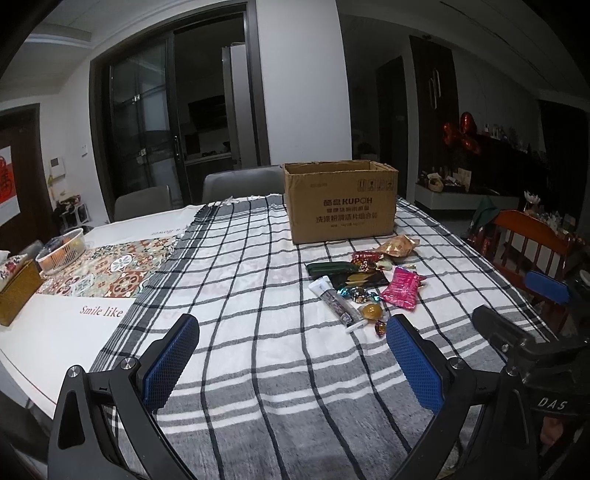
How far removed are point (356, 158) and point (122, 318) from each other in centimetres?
383.7

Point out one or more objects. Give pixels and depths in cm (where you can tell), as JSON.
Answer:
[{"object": "pink packet", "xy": [403, 287], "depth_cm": 29.8}, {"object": "dark green bar", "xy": [328, 268], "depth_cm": 36.3}, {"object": "wicker tissue box", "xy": [17, 292]}, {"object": "gold packet", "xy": [398, 246], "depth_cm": 38.2}, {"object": "clear tube", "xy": [334, 299]}, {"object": "open cardboard box", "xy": [341, 201], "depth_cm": 43.4}]

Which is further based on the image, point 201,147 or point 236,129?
point 201,147

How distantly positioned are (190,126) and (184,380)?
402.4 cm

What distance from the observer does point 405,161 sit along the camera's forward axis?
257.4cm

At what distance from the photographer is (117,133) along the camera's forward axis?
133.1 centimetres

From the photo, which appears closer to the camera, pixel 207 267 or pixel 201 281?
pixel 201 281

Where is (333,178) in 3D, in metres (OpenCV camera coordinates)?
(0.078, -0.137, 0.409)

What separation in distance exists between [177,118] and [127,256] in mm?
1386

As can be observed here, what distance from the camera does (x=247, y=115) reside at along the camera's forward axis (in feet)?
4.675

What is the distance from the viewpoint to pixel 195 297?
0.349 metres

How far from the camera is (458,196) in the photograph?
2.012 metres

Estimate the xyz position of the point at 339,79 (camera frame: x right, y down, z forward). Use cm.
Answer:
(32.5, -119.5, 122.4)

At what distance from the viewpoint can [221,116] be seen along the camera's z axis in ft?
10.145

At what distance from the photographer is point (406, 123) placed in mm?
2286

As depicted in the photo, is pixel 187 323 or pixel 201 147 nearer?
pixel 187 323

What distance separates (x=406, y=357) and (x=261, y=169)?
36.50 inches

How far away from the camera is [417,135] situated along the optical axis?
212.6 centimetres
